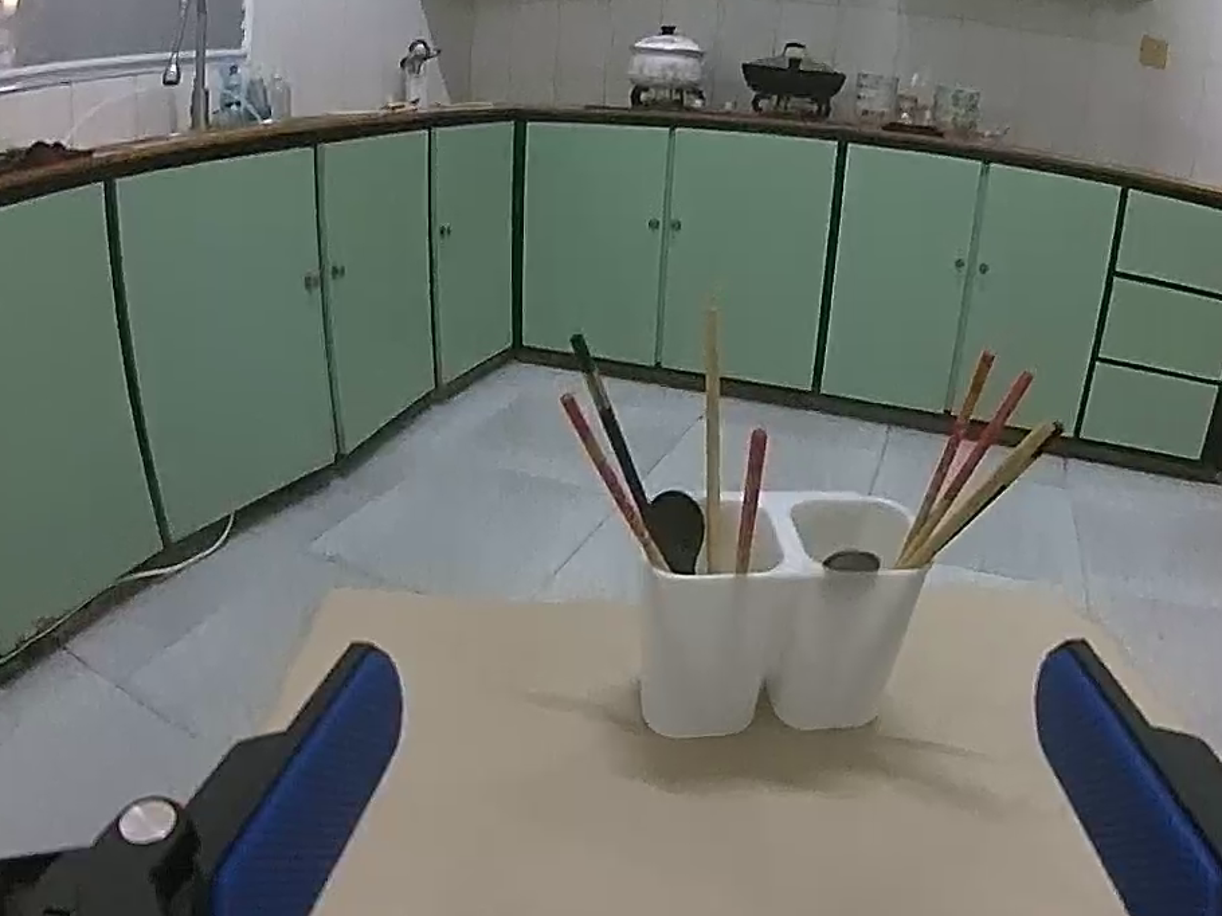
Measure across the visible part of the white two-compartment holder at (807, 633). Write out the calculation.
Real size ~ 14.1 cm
Edges: (641, 616), (912, 612)
Apparent size = sqrt((912 - 641)**2 + (616 - 612)**2) = 271 px
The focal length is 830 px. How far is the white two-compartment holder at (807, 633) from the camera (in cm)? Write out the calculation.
Depth = focal length * real size / apparent size = 830 * 14.1 / 271 = 43.2 cm
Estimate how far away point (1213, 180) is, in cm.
219.5
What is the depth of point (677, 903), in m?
0.338
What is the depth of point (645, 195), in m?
2.222
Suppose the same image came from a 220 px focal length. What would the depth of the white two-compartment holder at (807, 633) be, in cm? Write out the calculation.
Depth = focal length * real size / apparent size = 220 * 14.1 / 271 = 11.4 cm
